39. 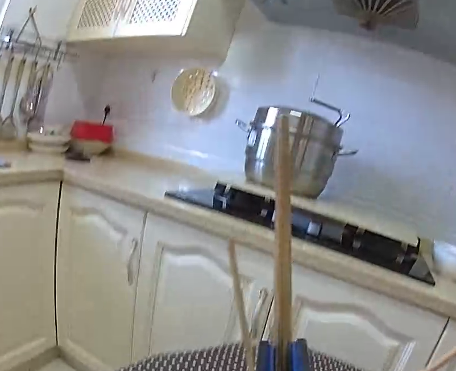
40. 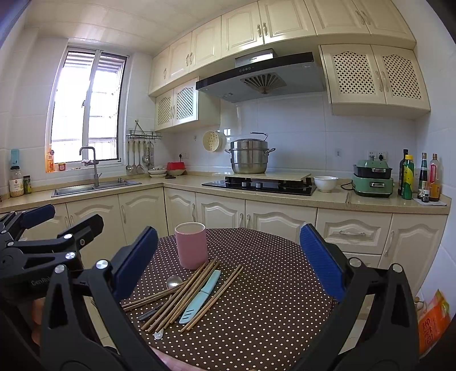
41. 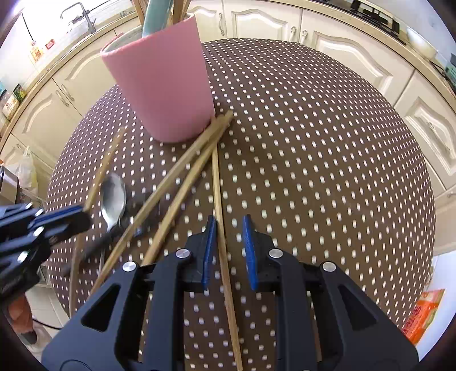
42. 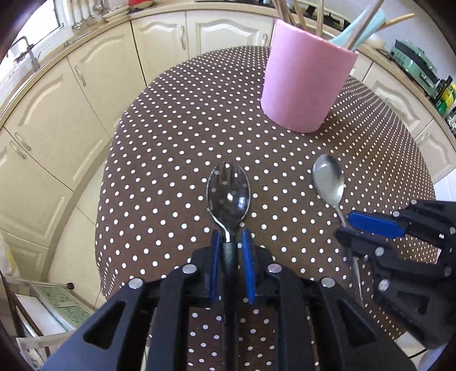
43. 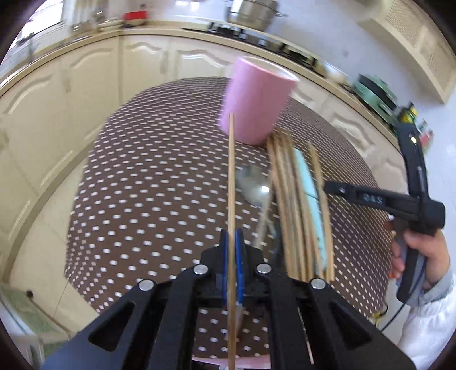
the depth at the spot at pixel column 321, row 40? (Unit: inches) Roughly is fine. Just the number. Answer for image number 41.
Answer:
15
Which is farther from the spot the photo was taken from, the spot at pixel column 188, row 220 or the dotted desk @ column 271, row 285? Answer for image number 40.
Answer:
spot at pixel column 188, row 220
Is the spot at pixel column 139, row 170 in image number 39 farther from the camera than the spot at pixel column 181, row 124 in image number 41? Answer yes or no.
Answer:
Yes.
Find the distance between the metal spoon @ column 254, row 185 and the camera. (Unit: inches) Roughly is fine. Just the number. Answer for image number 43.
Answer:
8
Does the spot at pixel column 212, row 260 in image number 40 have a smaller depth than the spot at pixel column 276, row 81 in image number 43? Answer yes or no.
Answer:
No.
